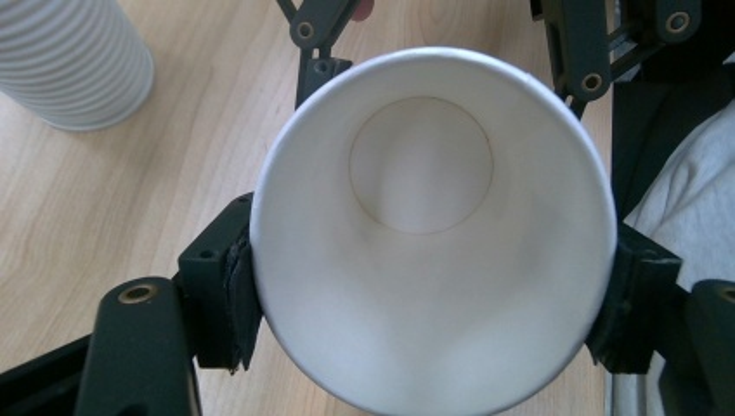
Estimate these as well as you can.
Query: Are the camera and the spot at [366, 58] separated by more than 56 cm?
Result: nope
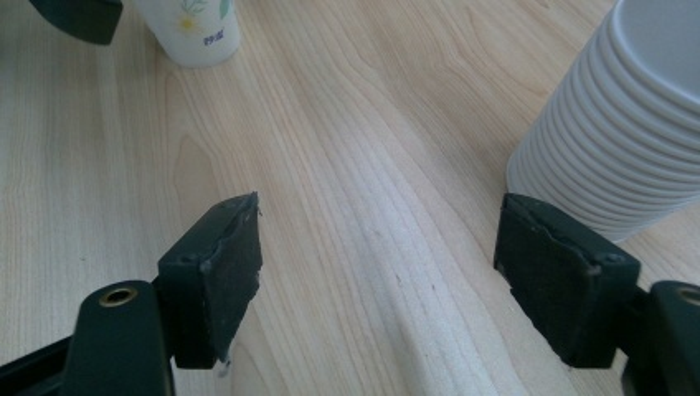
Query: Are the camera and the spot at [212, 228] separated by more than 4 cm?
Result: yep
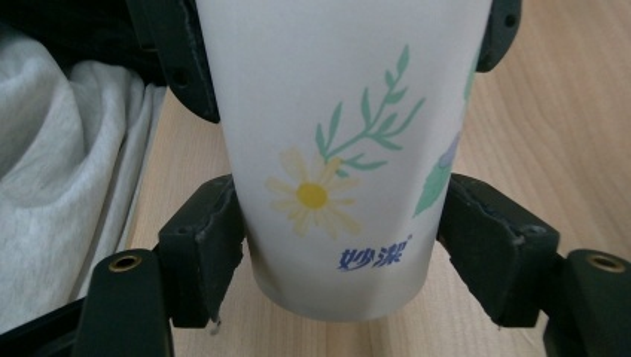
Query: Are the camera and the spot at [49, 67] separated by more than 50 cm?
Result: nope
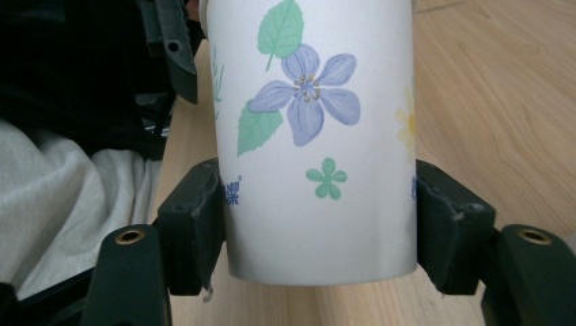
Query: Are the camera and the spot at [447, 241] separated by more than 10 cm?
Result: nope
